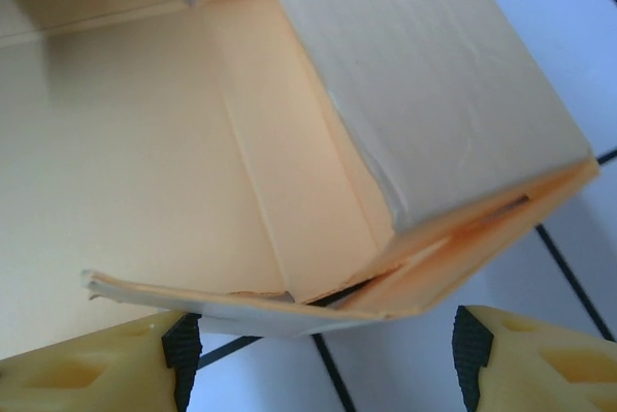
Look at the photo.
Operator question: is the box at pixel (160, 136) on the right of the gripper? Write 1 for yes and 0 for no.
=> 0
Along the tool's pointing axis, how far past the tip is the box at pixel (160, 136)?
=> 95 millimeters.
